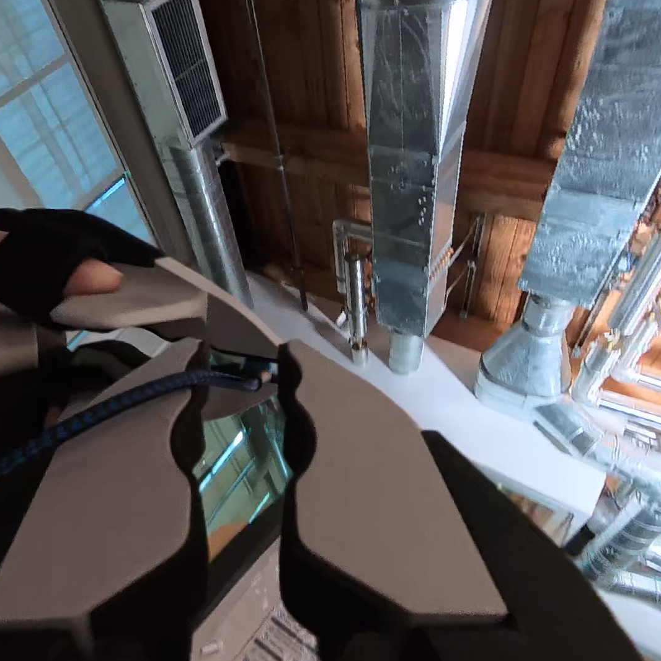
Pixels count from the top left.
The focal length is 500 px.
How far do you reckon the point at [342, 193] is from the point at [649, 203]? I need it in m.
=> 1.86 m
Give me the range from the camera to the point at [606, 255]. I need it in m.
=> 2.19 m
Looking from the camera, how much further away is the point at [634, 542] than the point at [649, 203]? I need it in m.
=> 0.83 m
Find the depth of the point at [527, 109]. I need it in m.
=> 2.60 m
Which is closer to where the photo was taken from, the point at [342, 193] or the point at [565, 113]?
=> The point at [565, 113]
